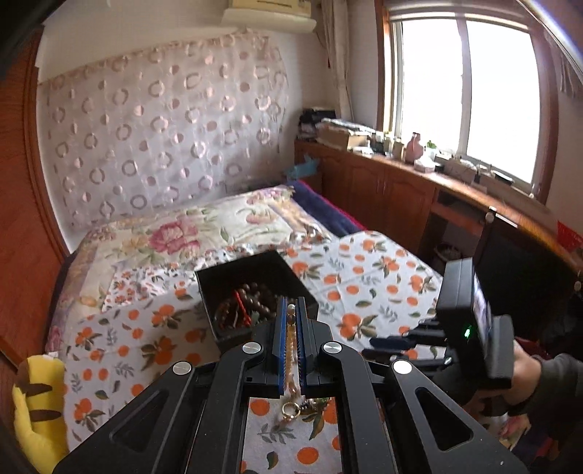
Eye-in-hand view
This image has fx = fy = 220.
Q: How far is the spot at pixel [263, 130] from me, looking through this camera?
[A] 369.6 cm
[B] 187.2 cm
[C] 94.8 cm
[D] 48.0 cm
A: B
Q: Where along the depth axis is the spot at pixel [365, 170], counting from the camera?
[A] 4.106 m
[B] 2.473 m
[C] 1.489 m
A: C
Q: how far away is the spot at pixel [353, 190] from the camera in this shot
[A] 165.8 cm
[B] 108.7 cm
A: A
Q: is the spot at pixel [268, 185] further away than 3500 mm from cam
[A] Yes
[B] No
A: B
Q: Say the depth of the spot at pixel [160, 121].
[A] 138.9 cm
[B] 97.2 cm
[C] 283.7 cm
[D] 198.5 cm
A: A
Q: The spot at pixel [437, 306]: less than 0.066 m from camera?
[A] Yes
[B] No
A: B
